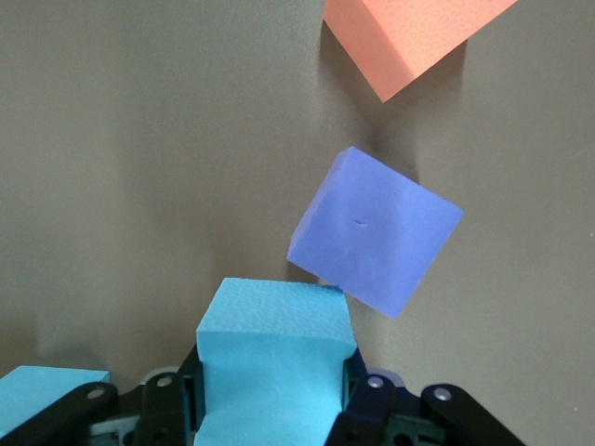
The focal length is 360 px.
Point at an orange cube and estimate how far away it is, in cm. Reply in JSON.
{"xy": [409, 37], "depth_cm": 14.9}
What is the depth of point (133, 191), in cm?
22.3
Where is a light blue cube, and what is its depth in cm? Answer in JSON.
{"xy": [276, 348], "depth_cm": 13.1}
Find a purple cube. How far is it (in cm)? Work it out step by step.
Location: (374, 229)
Opposite edges: (340, 288), (405, 177)
Size in the image = sqrt((405 - 340)^2 + (288 - 177)^2) = 129 px
True size: about 5.9 cm
Distance from the camera = focal length * true size / size in the image = 360 * 5.9 / 129 = 16.5 cm
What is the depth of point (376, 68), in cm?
18.4
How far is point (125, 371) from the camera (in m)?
0.242
